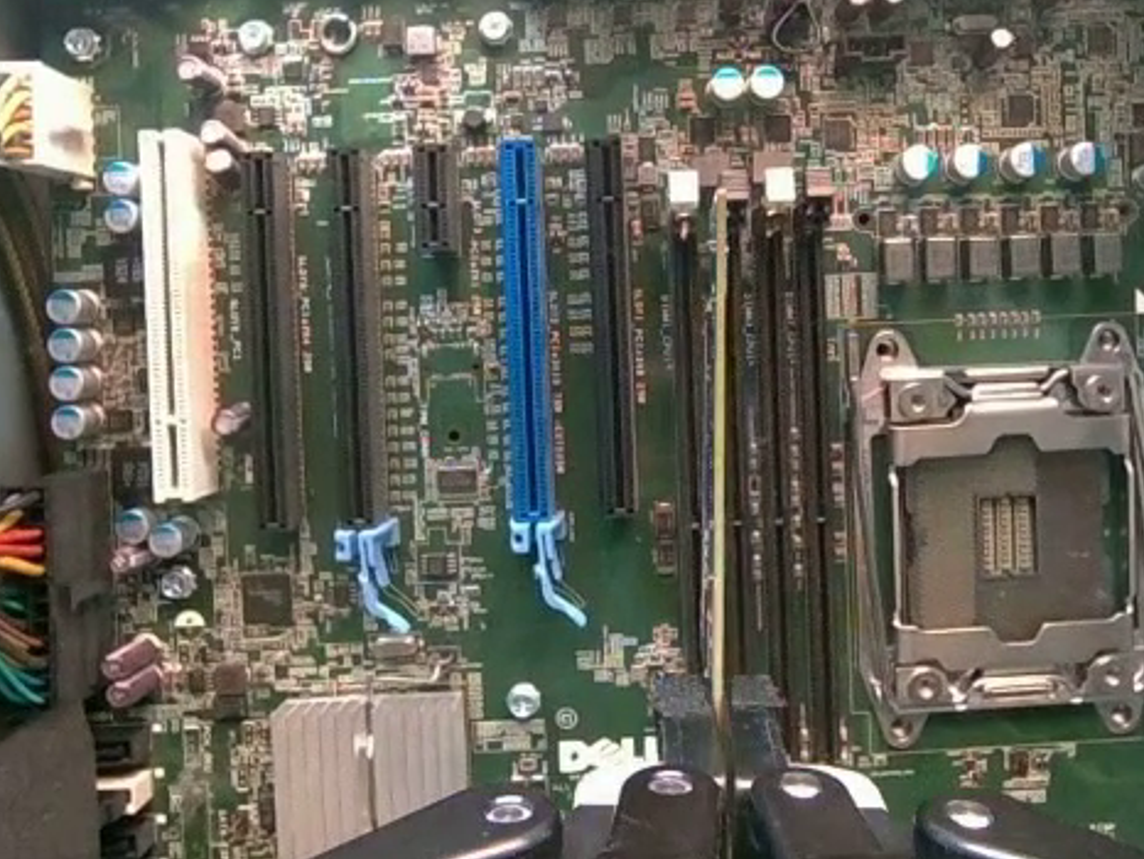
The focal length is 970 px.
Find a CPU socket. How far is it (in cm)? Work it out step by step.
Location: (1002, 528)
Edge pixels: (995, 365), (1015, 708)
Apparent span = √((1015 - 995)² + (708 - 365)²) = 344 px
Real span ≈ 8.5 cm
Depth = focal length · real span / apparent span = 970 · 8.5 / 344 = 24.0 cm
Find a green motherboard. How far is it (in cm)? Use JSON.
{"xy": [708, 325], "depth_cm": 23.6}
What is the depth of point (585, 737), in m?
0.238
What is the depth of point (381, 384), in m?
0.235
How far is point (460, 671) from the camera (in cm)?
23.7
